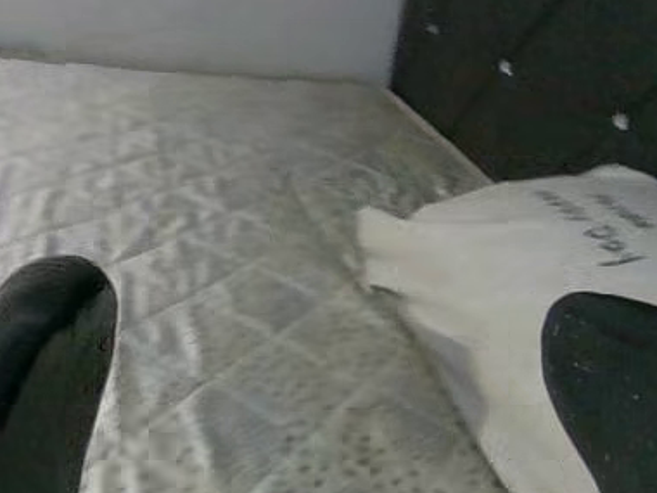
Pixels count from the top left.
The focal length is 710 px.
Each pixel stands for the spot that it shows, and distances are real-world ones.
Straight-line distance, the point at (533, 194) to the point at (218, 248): 14 inches.
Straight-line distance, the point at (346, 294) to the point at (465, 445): 9 inches.
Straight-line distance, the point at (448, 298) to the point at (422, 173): 20 inches.
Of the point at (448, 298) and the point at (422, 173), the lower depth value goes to the point at (448, 298).
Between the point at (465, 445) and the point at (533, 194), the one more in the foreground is the point at (465, 445).
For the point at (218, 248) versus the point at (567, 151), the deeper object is the point at (567, 151).
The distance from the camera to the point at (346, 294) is 30 inches.
